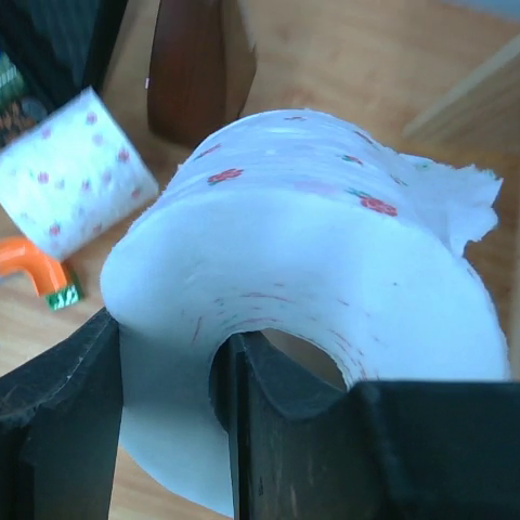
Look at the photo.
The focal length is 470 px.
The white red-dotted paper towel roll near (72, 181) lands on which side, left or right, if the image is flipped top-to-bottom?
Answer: left
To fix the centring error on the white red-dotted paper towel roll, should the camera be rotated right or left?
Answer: left
